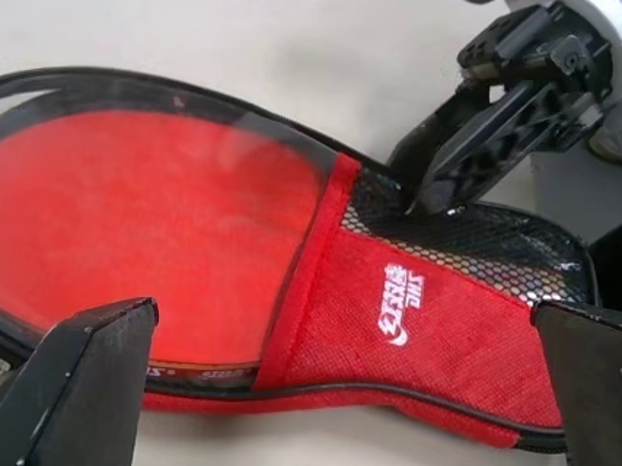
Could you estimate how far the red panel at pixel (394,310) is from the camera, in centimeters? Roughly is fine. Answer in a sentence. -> The depth is 21 cm.
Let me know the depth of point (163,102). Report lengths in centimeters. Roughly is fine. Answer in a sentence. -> It's 27 cm away.
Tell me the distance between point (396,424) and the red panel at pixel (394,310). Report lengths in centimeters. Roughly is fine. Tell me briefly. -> 4 cm
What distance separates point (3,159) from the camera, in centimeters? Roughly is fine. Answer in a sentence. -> Its depth is about 22 cm.
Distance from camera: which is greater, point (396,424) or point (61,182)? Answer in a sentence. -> I'd go with point (61,182).
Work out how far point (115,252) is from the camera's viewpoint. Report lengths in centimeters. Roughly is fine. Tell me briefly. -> Close to 21 cm.
